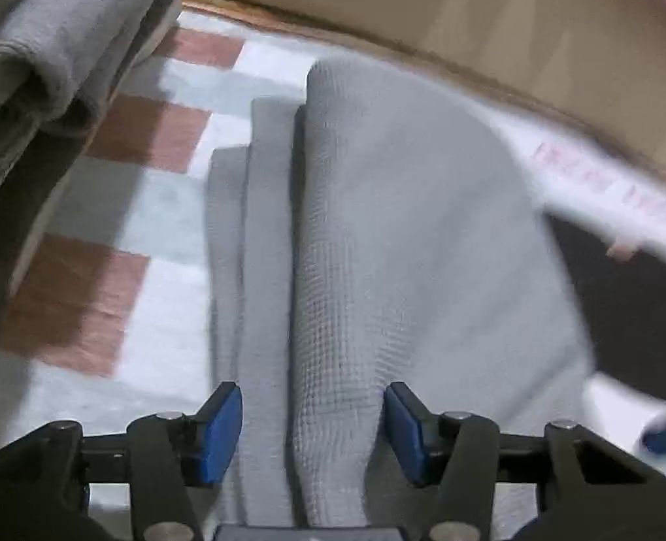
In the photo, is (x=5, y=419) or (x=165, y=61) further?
(x=165, y=61)

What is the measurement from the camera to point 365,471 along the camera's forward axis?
14.1cm

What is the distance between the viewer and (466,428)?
10.0 centimetres

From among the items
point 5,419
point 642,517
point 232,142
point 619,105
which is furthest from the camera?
point 619,105

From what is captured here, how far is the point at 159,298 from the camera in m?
0.200

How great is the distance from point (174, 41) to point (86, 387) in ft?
0.930

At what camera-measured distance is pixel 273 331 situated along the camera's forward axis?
183mm

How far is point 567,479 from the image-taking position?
74 millimetres

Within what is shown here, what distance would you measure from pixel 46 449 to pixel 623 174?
1.807 feet

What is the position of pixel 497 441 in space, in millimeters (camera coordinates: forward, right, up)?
(93, 35, -35)

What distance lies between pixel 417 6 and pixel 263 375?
440mm

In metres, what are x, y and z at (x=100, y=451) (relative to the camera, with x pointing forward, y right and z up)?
(0.088, -0.048, -0.037)

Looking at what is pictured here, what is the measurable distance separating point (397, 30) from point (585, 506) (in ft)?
1.672

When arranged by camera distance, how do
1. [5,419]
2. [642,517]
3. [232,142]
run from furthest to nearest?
1. [232,142]
2. [5,419]
3. [642,517]

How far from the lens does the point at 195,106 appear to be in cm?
29.2

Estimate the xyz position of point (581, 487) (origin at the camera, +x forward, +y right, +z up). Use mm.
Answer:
(71, 44, -37)

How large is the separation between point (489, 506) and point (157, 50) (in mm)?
354

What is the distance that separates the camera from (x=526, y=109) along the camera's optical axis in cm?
46.8

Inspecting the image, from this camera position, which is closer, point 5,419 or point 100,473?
point 100,473

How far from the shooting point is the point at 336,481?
0.137 metres

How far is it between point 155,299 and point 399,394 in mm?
117

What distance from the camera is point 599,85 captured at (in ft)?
1.375
